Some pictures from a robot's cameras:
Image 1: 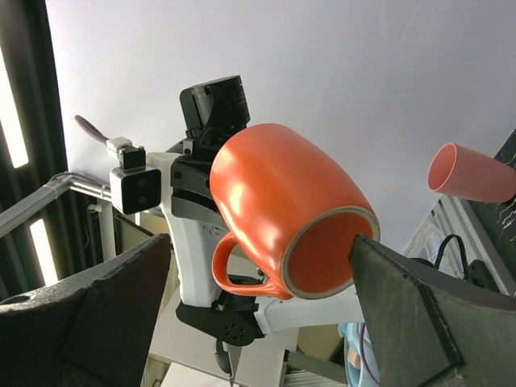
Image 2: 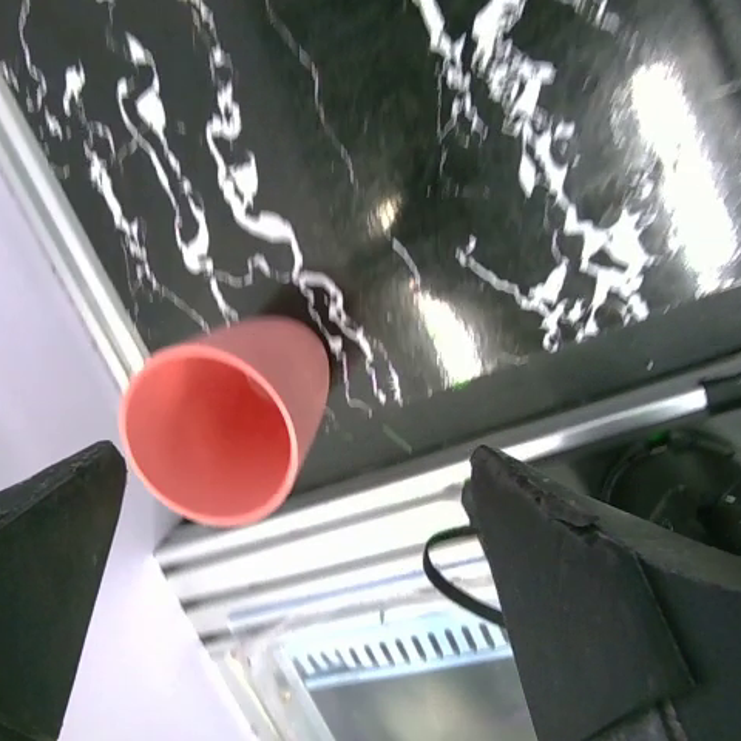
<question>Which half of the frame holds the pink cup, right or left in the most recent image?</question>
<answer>left</answer>
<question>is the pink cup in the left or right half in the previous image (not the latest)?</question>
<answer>right</answer>
